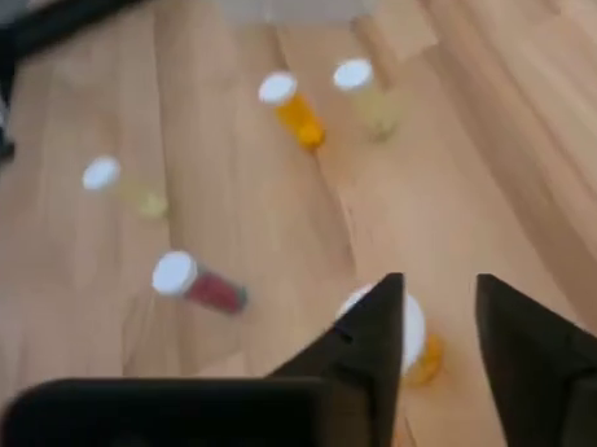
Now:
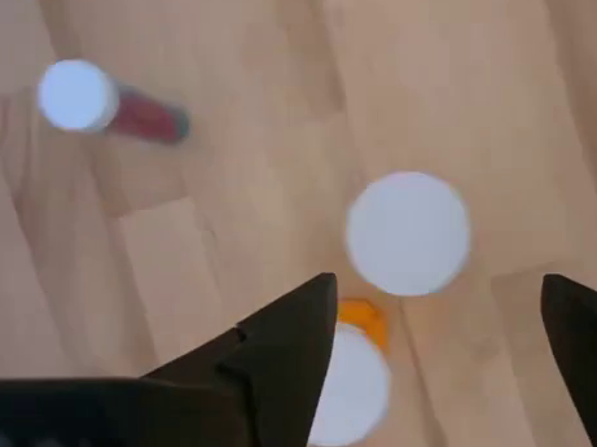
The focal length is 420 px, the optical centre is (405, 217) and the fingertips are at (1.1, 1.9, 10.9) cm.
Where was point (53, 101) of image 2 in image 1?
[160, 275]
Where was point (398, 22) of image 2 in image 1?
[390, 207]
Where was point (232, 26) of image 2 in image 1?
[282, 230]
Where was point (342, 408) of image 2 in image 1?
out of view
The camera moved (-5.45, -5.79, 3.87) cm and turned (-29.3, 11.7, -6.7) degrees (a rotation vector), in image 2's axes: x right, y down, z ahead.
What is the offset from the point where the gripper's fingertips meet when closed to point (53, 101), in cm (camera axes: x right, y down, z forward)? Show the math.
Same point in image 1: (160, 275)
Lens distortion: small
Corrected for the turn = (160, 275) rotated by (29.3, -11.7, 6.7) degrees = (3, -3)
Parallax in y = -3 − 101 = -104 px
Pixels from centre = -3 − 217 = -220 px
Depth = (focal length × move down − pixels from centre × move ahead) / parallax = (420 × (-5.79) − (-220) × 3.87) / (-104) = (-2431.8 − (-851.4)) / (-104) = -1580.4 / (-104) = 15.2 cm
Right of the camera ≈ -12.9 cm
Down from the camera ≈ -4.2 cm
From the fingertips = (right, down, depth) − fingertips = (-12.9, -4.2, 15.2) − (1.1, 1.9, 10.9) = (-14.0, -6.1, 4.3) cm
Between the fingers? no
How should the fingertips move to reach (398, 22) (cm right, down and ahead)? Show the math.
Same point in image 1: (390, 207)
Lens distortion: small
Corrected for the turn = (390, 207) rotated by (29.3, -11.7, 6.7) degrees = (307, -45)
Parallax in x = 307 − 398 = -91 px
Pixels from centre = 307 − 405 = -98 px
Depth = (focal length × move right − pixels from centre × move ahead) / parallax = (420 × (-5.45) − (-98) × 3.87) / (-91) = (-2289 − (-379.26)) / (-91) = -1909.74 / (-91) = 21.0 cm
Right of the camera = (x − centre x) × depth / focal length = (398 − 405) × 21.0 / 420 = -0.3 cm
Down from the camera = (y − centre y) × depth / focal length = (22 − 217) × 21.0 / 420 = -9.8 cm
From the fingertips = (right, down, depth) − fingertips = (-0.3, -9.8, 21.0) − (1.1, 1.9, 10.9) = (-1.4, -11.7, 10.1) cm
Between the fingers? no
